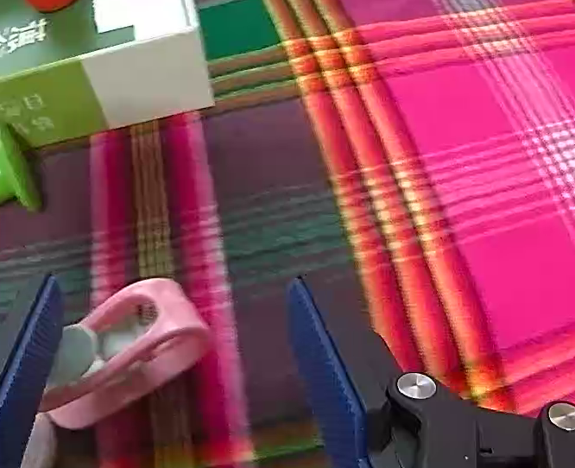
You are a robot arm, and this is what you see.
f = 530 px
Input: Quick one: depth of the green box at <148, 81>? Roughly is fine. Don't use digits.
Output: Sixteen centimetres
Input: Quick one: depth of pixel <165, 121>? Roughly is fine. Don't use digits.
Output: Eighteen centimetres
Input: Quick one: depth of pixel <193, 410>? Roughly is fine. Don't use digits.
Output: Thirteen centimetres
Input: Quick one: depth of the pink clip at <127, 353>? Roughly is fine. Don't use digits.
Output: Twelve centimetres
